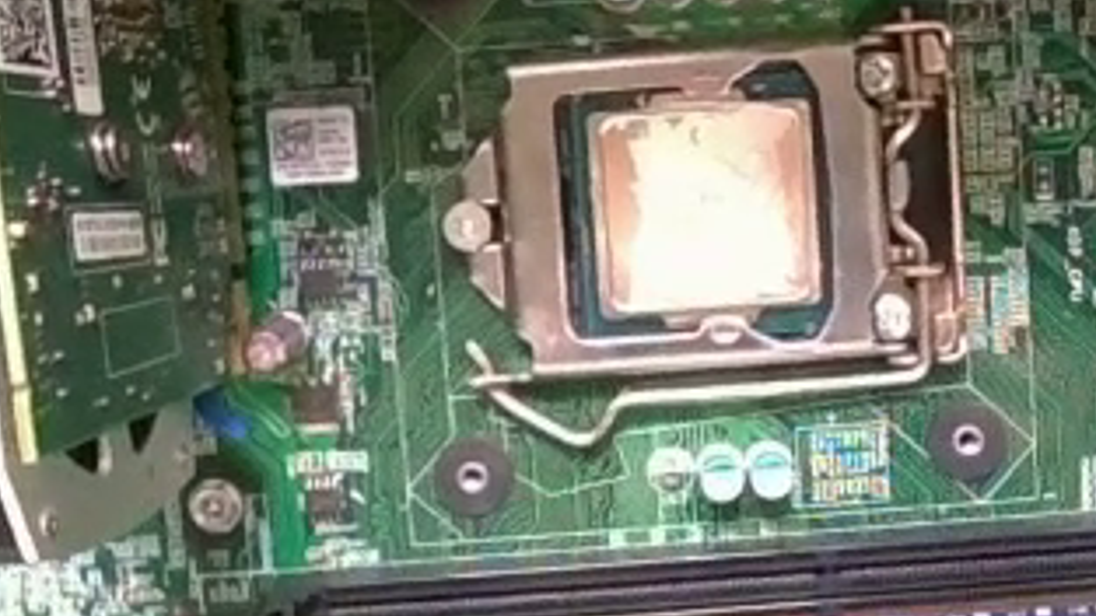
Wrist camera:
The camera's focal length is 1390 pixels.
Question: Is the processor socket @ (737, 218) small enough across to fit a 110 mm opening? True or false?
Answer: true

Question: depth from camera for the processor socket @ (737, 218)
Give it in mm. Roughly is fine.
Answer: 202 mm

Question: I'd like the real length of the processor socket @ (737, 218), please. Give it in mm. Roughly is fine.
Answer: 73 mm

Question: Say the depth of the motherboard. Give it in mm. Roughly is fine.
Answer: 204 mm

